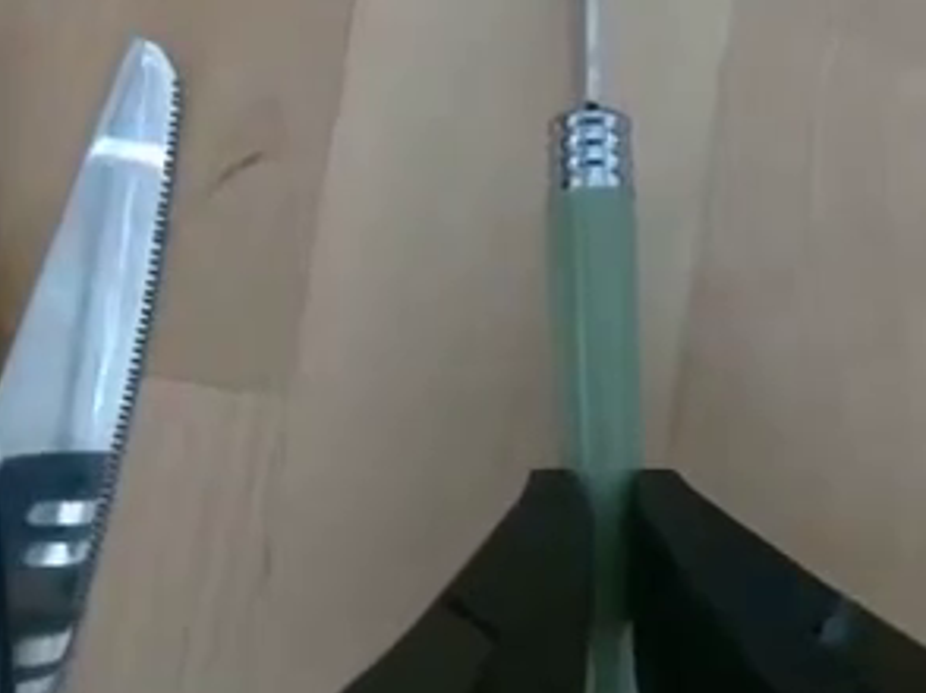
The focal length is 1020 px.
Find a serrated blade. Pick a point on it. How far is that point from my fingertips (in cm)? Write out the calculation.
Where the fingertips would meet: at (597, 509), depth ≈ 10.9 cm
Serrated blade: at (64, 398), depth ≈ 11.9 cm
Forward = object depth - fingertip depth = 11.9 - 10.9 = 1.0 cm
Right of the fingertips ≈ -6.2 cm
Down from the fingertips ≈ -1.1 cm
Total distance = sqrt(forward^2 + right^2 + down^2) = sqrt(1.0^2 + (-6.2)^2 + (-1.1)^2) = 6.4 cm
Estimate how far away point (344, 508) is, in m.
0.119
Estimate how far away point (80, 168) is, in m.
0.121
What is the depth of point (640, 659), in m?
0.093
